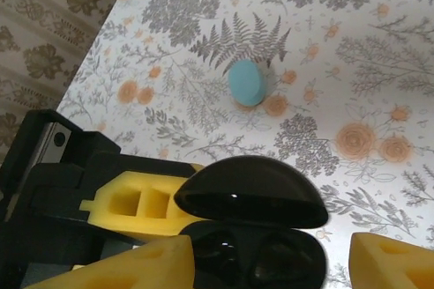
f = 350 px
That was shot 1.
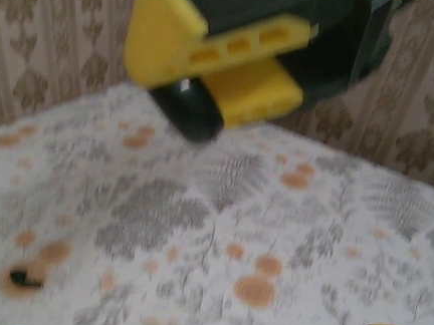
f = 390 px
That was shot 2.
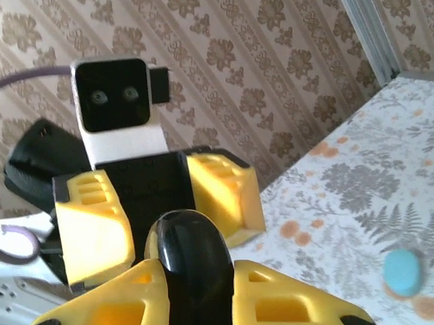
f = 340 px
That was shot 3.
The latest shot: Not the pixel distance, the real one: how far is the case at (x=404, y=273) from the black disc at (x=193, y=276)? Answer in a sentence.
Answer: Taking depth into account, the case at (x=404, y=273) and the black disc at (x=193, y=276) are 45.7 cm apart.
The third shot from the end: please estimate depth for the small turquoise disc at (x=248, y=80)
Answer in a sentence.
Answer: Measured from the camera, the small turquoise disc at (x=248, y=80) is 42.0 cm away.
